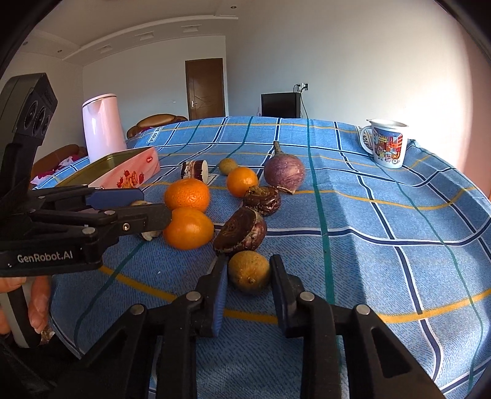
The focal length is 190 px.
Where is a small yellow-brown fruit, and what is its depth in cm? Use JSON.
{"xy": [249, 272], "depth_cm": 10.1}
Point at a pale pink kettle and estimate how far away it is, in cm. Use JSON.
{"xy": [101, 127], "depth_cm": 37.5}
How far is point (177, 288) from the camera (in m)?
0.113
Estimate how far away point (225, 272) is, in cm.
10.1
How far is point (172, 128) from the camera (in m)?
0.518
